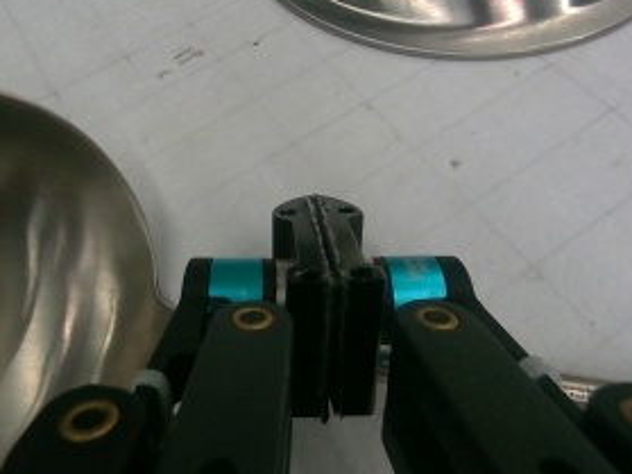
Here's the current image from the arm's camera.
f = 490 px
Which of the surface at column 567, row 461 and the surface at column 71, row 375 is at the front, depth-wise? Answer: surface at column 567, row 461
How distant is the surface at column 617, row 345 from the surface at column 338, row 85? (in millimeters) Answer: 89
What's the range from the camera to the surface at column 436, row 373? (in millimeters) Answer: 60
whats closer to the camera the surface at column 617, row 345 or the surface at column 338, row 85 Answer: surface at column 617, row 345
